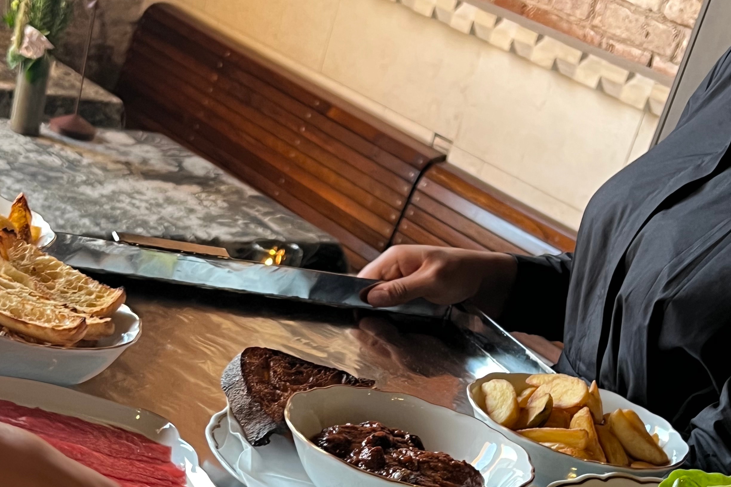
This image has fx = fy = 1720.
camera proximity the bowl of braised meat at pixel (404, 453) vs the spot at (636, 383) ... the bowl of braised meat at pixel (404, 453)
the spot at (20, 393) camera distance ... 101 centimeters
range to the spot at (496, 348) ... 136 centimeters
